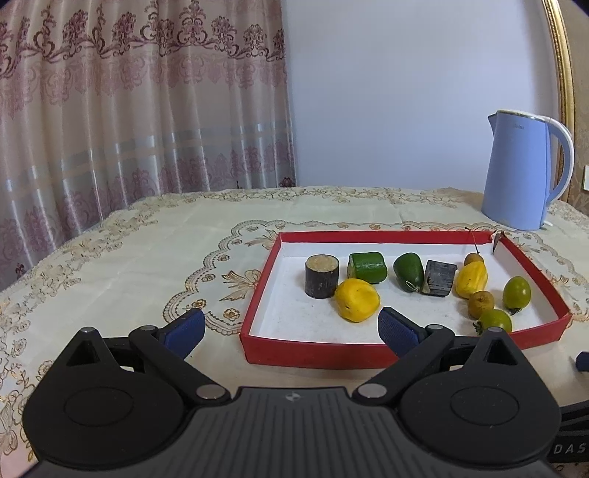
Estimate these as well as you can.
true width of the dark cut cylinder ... 34 mm
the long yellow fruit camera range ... 253 mm
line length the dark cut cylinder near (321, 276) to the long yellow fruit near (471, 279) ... 166 mm
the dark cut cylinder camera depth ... 268 mm
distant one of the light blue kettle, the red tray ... The light blue kettle
